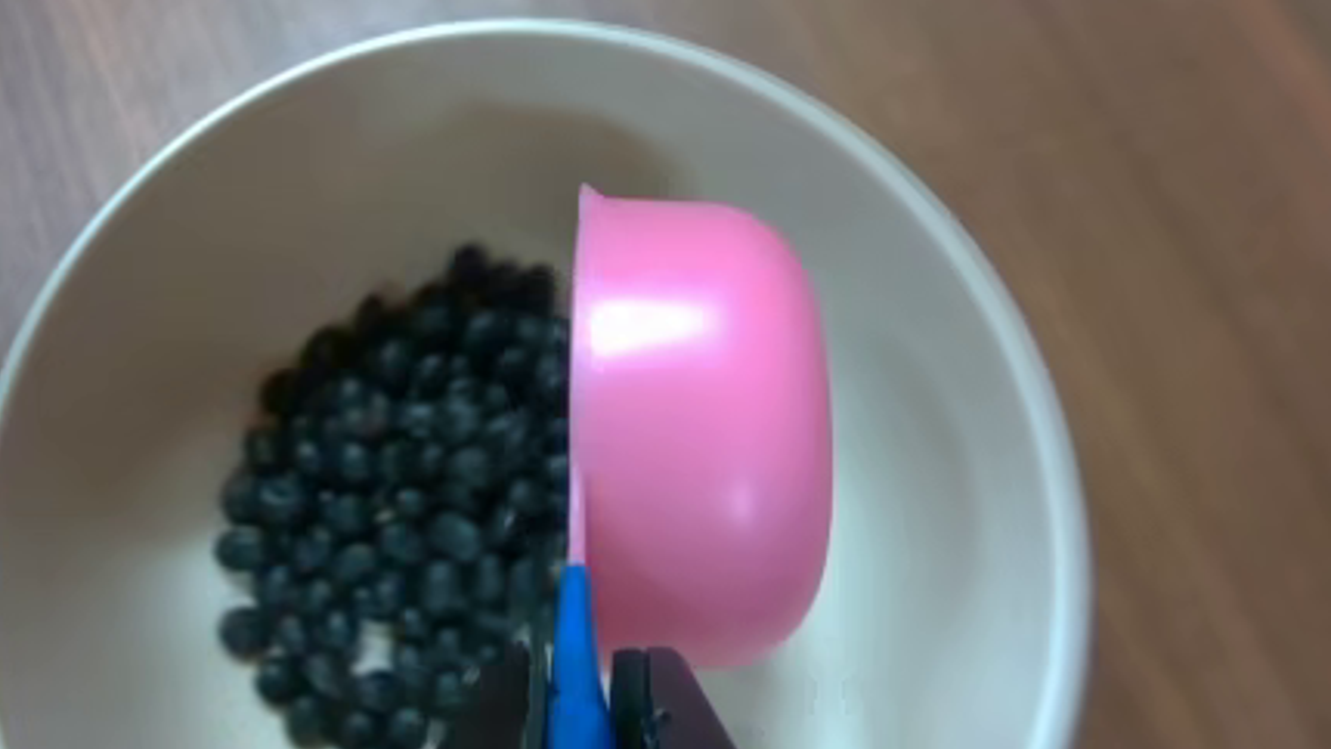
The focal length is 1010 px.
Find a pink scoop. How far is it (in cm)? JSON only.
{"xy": [698, 366], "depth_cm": 12.7}
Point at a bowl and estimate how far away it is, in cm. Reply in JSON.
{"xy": [428, 140], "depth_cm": 19.2}
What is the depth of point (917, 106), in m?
0.308
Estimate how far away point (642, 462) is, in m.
0.123
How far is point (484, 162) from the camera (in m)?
0.198
